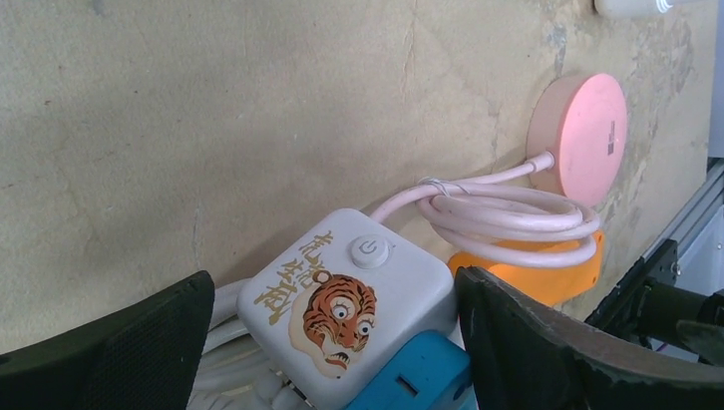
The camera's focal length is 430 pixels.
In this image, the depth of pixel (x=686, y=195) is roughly 55.2 cm.
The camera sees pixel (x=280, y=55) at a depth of 18.9 cm.
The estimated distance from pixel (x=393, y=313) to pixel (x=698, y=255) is 68.3 cm.
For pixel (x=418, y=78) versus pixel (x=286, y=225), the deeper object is pixel (x=418, y=78).
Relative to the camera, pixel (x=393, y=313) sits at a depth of 12.0 cm.
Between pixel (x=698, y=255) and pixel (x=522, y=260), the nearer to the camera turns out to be pixel (x=522, y=260).
